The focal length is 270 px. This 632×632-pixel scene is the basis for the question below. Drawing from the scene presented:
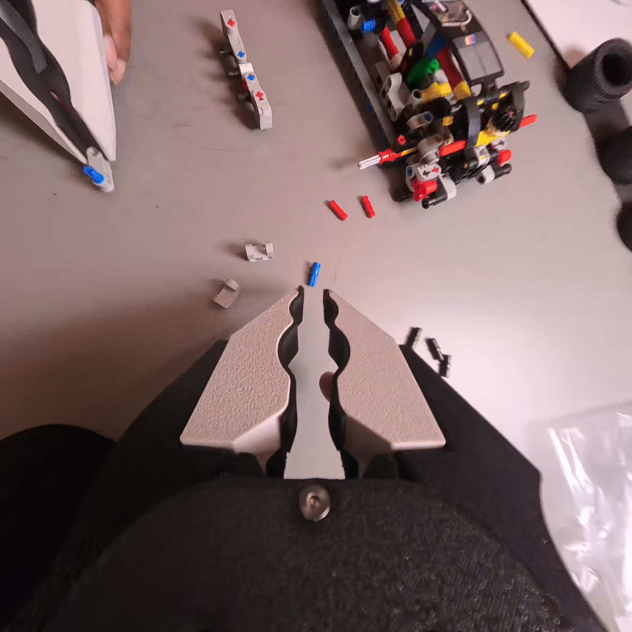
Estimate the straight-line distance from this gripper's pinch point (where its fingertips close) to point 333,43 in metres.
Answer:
0.192

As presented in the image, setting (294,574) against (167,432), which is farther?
(167,432)

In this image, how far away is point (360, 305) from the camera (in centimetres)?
18.4

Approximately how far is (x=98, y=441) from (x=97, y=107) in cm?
17.9

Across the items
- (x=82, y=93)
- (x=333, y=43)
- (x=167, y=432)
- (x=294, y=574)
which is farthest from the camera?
(x=333, y=43)

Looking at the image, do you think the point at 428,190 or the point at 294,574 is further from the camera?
the point at 428,190

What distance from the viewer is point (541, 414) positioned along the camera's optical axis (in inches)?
7.78

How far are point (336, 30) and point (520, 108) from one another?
5.29 inches

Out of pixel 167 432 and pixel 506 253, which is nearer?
pixel 167 432

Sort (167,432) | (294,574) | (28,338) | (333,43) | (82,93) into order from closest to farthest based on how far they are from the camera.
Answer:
(294,574)
(167,432)
(82,93)
(28,338)
(333,43)

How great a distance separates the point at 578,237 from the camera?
216 mm

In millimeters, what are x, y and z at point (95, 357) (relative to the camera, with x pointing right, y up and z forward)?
(-130, -25, 156)

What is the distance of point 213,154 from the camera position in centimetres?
17.6

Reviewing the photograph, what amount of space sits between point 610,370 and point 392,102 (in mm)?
263

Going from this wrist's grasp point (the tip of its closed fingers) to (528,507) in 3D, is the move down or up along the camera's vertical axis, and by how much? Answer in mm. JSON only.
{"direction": "down", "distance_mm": 52}

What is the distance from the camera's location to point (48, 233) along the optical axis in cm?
15.7

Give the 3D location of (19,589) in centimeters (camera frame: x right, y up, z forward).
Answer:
(-14.0, -12.9, 12.5)

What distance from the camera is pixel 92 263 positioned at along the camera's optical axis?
0.524 ft

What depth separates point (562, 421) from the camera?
0.656 feet

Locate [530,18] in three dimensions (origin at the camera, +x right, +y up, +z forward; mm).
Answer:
(183, 253, 226)

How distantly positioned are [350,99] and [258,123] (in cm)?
7.4

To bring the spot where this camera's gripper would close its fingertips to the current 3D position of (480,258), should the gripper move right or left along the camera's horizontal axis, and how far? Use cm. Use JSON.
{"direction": "right", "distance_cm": 12.5}

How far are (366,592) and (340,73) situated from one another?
0.269 m

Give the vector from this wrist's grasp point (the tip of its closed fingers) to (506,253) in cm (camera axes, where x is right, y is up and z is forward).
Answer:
(14.7, 3.4, 5.2)

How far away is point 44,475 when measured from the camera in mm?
134

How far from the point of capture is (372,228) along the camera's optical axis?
0.190 m

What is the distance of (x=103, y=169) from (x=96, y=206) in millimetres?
24
